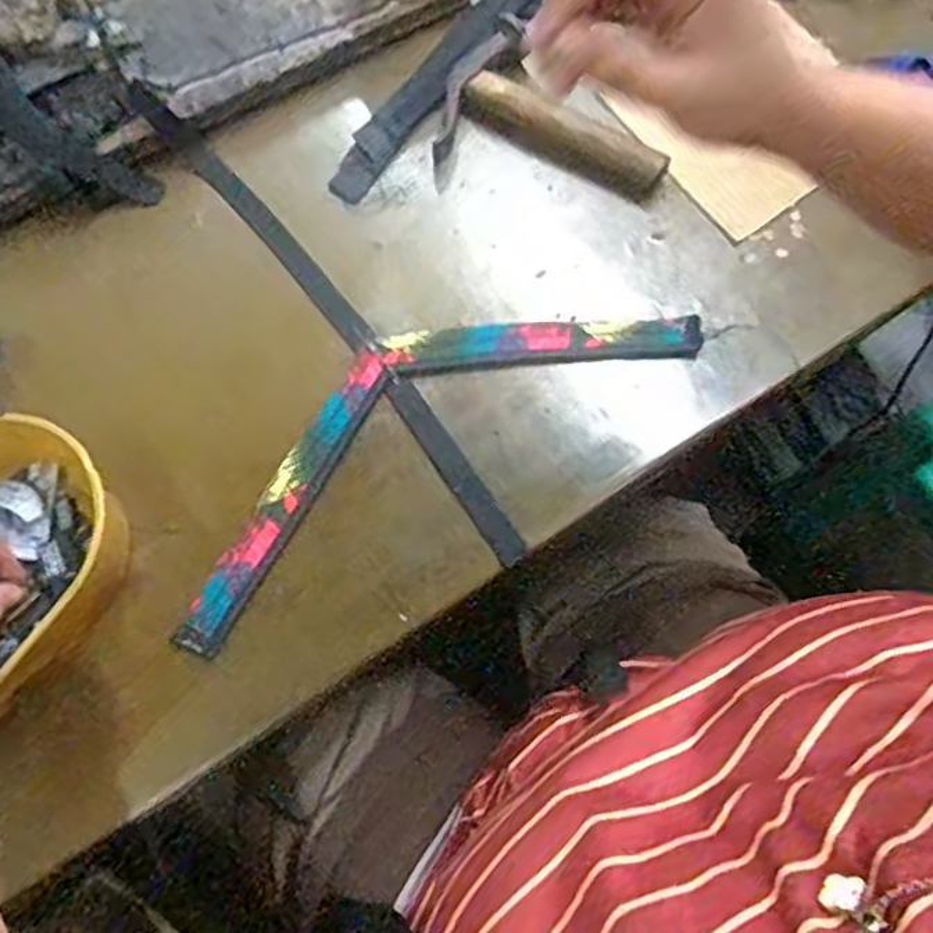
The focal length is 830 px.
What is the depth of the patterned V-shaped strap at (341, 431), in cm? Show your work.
Edge pixels: (173, 642), (697, 315)
Actual size ≈ 38.8 cm
Size in the image = √((697 − 173)² + (642 − 315)²) = 618 px
Depth = focal length × actual size ÷ size in the image = 830 × 38.8 ÷ 618 = 52.1 cm
